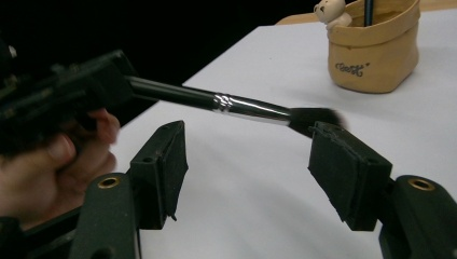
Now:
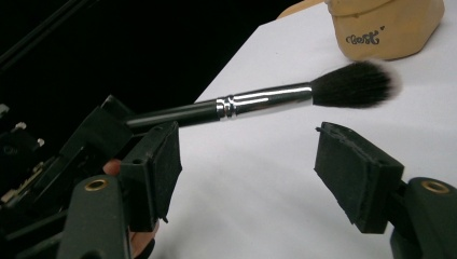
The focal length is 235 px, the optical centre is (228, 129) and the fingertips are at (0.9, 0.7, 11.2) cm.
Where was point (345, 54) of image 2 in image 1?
[332, 77]
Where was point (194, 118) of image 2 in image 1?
[191, 100]
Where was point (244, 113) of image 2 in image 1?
[235, 113]
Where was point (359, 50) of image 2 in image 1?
[344, 77]
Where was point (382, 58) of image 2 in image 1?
[360, 90]
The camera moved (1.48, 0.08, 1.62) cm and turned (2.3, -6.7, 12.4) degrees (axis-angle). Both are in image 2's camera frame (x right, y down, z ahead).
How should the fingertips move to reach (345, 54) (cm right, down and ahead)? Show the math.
In image 1: (332, 77)
Lens distortion: small
Corrected for the turn = (332, 77) rotated by (-2.3, 6.7, -12.4) degrees = (352, 59)
Disparity in x = 352 - 345 = 7 px, too small to triangulate
Estimated depth ≈ 25.4 cm
Right of the camera ≈ 12.8 cm
Down from the camera ≈ -8.1 cm
Offset = (right, down, depth) - fingertips = (12.8, -8.1, 25.4) - (0.9, 0.7, 11.2) = (11.9, -8.8, 14.2) cm
Between the fingers? no
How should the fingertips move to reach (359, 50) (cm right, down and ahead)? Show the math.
In image 1: (344, 77)
Lens distortion: small
Corrected for the turn = (344, 77) rotated by (-2.3, 6.7, -12.4) degrees = (365, 56)
Disparity in x = 365 - 359 = 6 px, too small to triangulate
Estimated depth ≈ 22.9 cm
Right of the camera ≈ 12.9 cm
Down from the camera ≈ -7.8 cm
Offset = (right, down, depth) - fingertips = (12.9, -7.8, 22.9) - (0.9, 0.7, 11.2) = (12.0, -8.5, 11.7) cm
Between the fingers? no
